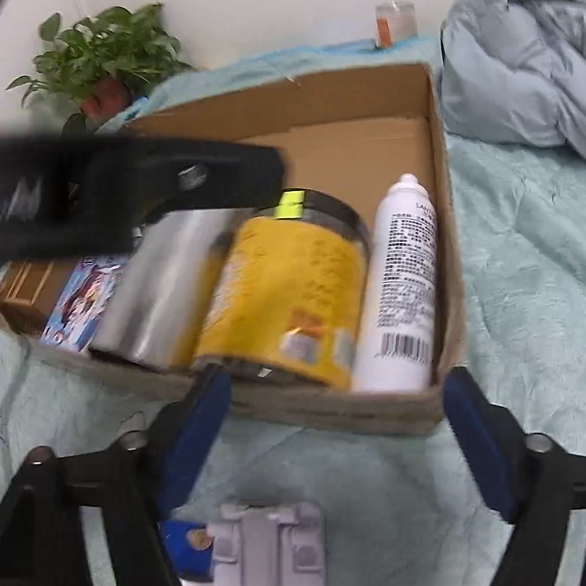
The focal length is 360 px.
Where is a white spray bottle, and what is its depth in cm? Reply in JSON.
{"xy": [404, 282], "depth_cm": 19.4}
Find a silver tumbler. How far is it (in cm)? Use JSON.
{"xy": [163, 282], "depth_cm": 19.3}
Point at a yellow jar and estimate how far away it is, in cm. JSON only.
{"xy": [290, 288], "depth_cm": 16.5}
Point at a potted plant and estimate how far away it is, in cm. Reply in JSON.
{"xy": [105, 47], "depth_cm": 58.6}
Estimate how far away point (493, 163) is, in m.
0.304
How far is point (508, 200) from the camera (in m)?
0.273
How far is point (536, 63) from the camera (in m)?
0.273
